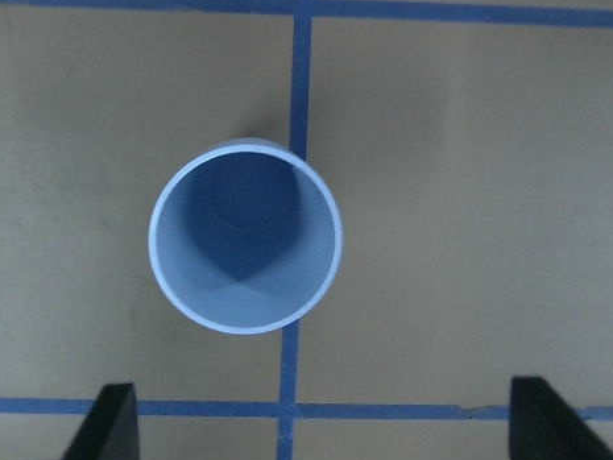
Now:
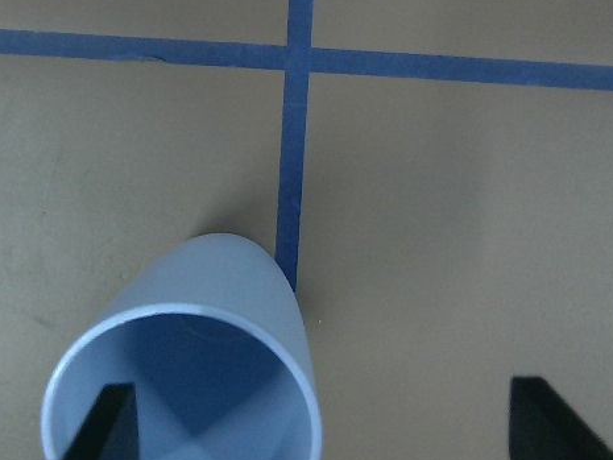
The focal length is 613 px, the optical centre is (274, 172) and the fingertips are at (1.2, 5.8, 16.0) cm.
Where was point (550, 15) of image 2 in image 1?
out of view
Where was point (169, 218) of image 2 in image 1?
[205, 134]
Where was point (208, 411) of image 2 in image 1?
[246, 268]
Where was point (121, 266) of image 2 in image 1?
[169, 174]
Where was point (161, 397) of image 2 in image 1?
[210, 259]
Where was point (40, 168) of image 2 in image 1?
[104, 97]
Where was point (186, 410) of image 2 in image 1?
[230, 267]
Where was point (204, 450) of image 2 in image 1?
[248, 286]
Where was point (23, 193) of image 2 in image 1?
[90, 118]
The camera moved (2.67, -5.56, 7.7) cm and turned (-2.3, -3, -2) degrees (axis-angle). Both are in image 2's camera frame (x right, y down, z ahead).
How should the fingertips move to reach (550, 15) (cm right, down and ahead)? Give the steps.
Match in image 1: out of view, so can't triangulate
Estimated depth ≈ 24.3 cm
Right of the camera = (x - centre x) · depth / focal length = (550 - 274) · 24.3 / 613 = 10.9 cm
Down from the camera = (y - centre y) · depth / focal length = (15 - 172) · 24.3 / 613 = -6.2 cm
Offset = (right, down, depth) - fingertips = (10.9, -6.2, 24.3) - (1.2, 5.8, 16.0) = (9.7, -12.0, 8.3) cm
Would closing now pinch that exact spot? no
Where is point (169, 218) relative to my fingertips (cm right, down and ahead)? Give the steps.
Match in image 1: (205, 134)
Lens distortion: small
With the camera's turn undone = (205, 134) rotated by (2.3, 3, 2) degrees = (239, 108)
Disparity in y = 108 - 218 = -110 px
Pixels from centre = 108 - 172 = -64 px
Depth = (focal length · move down - pixels from centre · move ahead) / disparity = (613 · (-5.56) - (-64) · 7.7) / (-110) = (-3408.28 - (-492.8)) / (-110) = -2915.48 / (-110) = 26.5 cm
Right of the camera = (x - centre x) · depth / focal length = (169 - 274) · 26.5 / 613 = -4.5 cm
Down from the camera = (y - centre y) · depth / focal length = (218 - 172) · 26.5 / 613 = 2.0 cm
Offset = (right, down, depth) - fingertips = (-4.5, 2.0, 26.5) - (1.2, 5.8, 16.0) = (-5.7, -3.8, 10.5) cm
Would closing now pinch that exact spot? no
